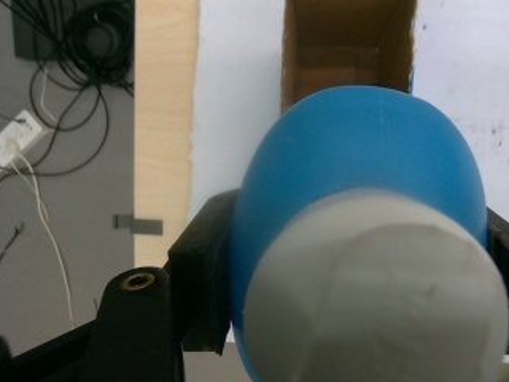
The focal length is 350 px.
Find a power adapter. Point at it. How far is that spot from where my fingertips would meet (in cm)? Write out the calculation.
Where the fingertips would meet: at (335, 214), depth: about 11.4 cm
Power adapter: at (11, 142), depth: about 111.8 cm
Forward = object depth - fingertip depth = 111.8 - 11.4 = 100.4 cm
Right of the fingertips: about -97.0 cm
Down from the fingertips: about -16.8 cm
Straight-line distance = sqrt(forward^2 + right^2 + down^2) = sqrt(100.4^2 + (-97.0)^2 + (-16.8)^2) = 140.6 cm
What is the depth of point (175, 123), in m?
0.444
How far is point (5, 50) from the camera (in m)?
1.097
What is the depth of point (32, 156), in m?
1.119
